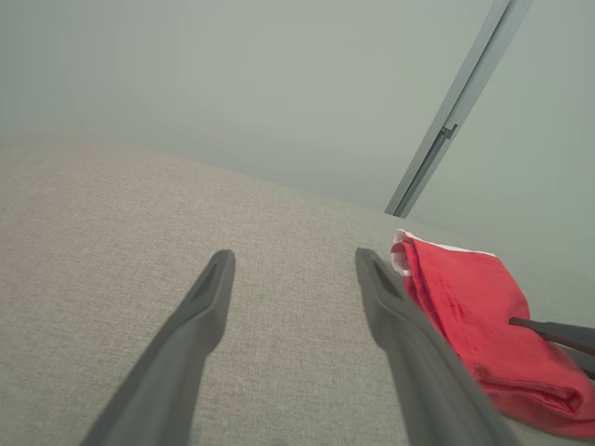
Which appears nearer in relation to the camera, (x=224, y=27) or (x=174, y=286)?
(x=174, y=286)

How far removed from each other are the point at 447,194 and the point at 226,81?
0.584 m

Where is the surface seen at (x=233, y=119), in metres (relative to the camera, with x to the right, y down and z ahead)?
(-0.135, -0.217, 0.655)

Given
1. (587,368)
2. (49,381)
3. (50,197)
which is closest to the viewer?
(49,381)

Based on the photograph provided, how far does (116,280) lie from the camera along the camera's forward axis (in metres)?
0.211

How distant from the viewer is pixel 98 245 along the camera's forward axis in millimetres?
234

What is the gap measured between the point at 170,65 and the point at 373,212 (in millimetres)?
481

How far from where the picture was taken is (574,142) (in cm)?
70.8

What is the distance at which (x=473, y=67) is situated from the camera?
0.637 meters

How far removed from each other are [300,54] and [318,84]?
0.064 meters

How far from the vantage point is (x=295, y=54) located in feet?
1.976

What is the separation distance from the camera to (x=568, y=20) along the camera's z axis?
0.590m

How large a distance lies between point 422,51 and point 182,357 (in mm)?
717

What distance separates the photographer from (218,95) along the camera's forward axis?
0.631 m

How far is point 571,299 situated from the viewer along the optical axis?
0.408 m

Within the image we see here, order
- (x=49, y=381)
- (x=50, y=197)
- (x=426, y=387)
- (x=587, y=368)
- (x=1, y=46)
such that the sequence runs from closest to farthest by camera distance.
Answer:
(x=426, y=387) < (x=49, y=381) < (x=587, y=368) < (x=50, y=197) < (x=1, y=46)

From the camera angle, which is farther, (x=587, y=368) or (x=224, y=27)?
(x=224, y=27)

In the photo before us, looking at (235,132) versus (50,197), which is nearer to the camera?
(50,197)

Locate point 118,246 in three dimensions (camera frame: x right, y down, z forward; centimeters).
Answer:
(-14.1, 1.9, 23.9)

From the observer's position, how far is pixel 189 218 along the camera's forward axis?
0.297m

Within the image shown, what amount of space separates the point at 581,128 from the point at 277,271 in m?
0.849

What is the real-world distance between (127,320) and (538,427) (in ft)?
0.981

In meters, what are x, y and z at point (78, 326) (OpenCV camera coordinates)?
(-0.130, 0.062, 0.177)
